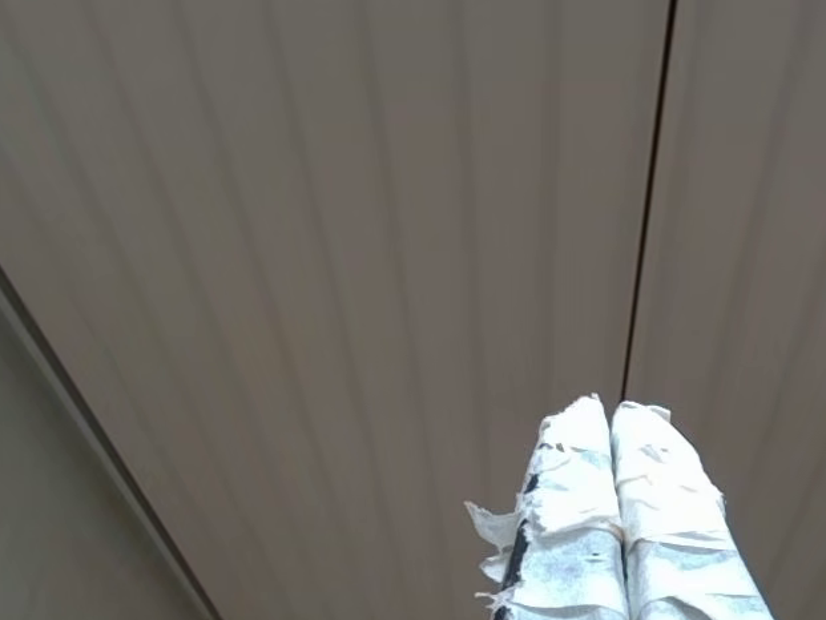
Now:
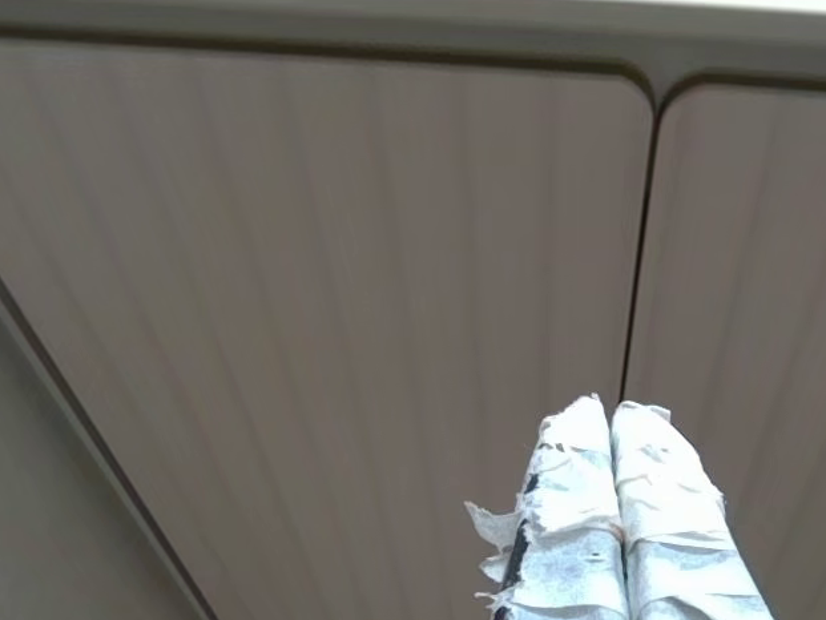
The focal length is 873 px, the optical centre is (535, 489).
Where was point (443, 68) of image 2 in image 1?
out of view
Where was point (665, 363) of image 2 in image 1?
[693, 207]
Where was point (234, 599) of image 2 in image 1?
[203, 537]
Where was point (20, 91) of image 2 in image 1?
out of view
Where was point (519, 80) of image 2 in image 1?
out of view
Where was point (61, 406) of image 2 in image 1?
out of view
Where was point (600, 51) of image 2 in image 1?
out of view
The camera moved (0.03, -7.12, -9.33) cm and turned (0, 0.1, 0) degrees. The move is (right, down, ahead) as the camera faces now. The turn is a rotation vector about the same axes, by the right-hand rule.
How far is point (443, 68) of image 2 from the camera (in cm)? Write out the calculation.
Same point in image 1: out of view, so can't triangulate
Depth by eye: about 41.5 cm
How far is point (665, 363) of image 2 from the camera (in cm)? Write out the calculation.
Same point in image 1: (693, 207)
Lens distortion: small
Without the rotation = (693, 207) rotated by (0, -0.1, 0) degrees = (691, 207)
Disparity in y = 207 - 363 = -156 px
Pixels from centre = 207 - 489 = -282 px
Depth = (focal length * move down - pixels from centre * move ahead) / disparity = (873 * (-7.12) - (-282) * (-9.33)) / (-156) = (-6215.76 - 2631.06) / (-156) = -8846.82 / (-156) = 56.7 cm
